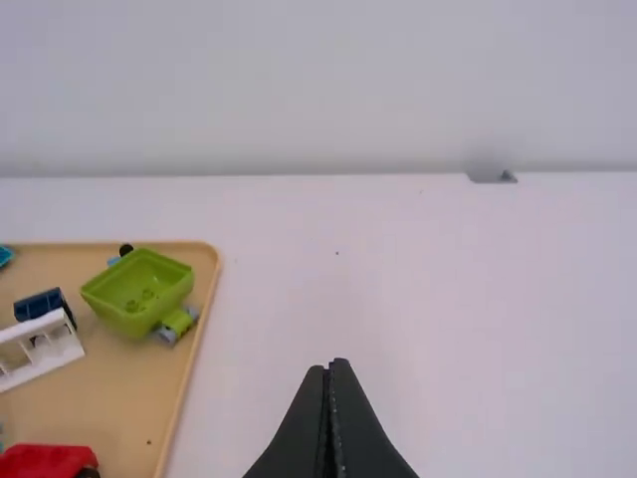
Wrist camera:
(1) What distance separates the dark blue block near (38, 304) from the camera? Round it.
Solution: Depth: 30 centimeters.
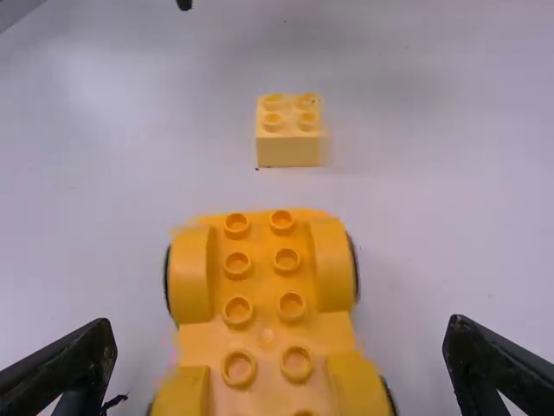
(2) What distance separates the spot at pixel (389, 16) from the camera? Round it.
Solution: Depth: 28 centimeters.
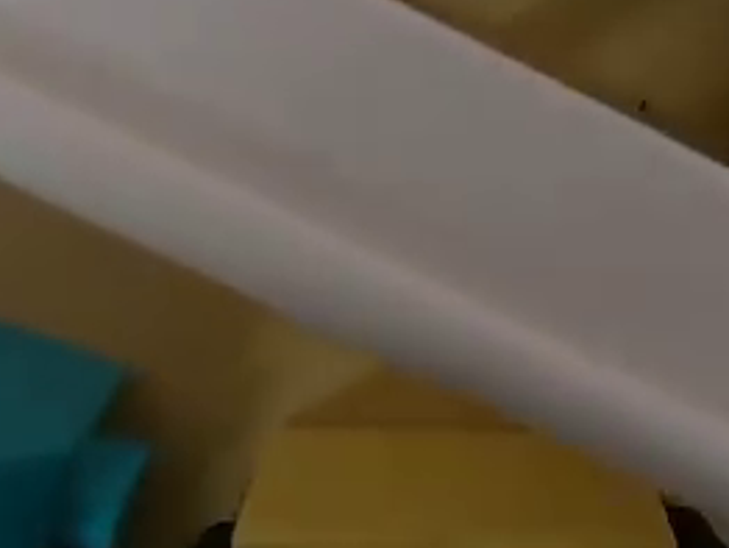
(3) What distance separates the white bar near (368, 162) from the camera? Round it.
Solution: Depth: 5 centimeters.
